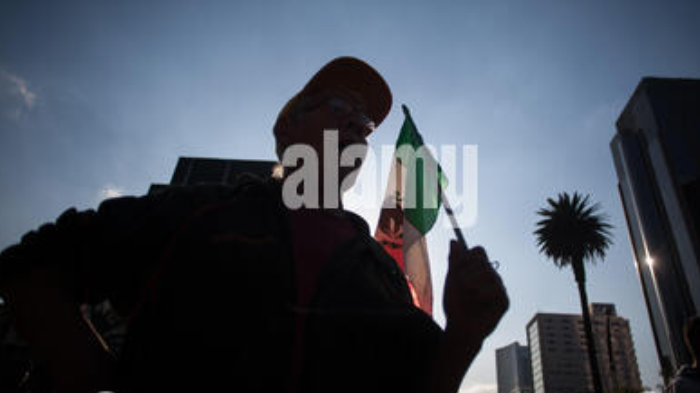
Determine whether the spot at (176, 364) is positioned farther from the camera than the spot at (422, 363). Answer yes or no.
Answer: no
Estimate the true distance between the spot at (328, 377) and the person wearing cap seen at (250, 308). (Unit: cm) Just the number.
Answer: 17.3
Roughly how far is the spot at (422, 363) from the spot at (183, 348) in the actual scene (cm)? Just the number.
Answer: 40.9
